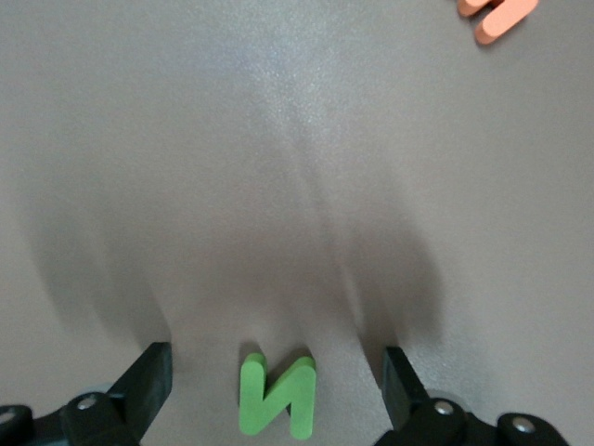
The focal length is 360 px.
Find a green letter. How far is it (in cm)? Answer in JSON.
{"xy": [276, 393], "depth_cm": 14.1}
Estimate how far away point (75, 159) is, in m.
0.142
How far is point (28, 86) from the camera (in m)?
0.140
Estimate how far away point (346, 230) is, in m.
0.141
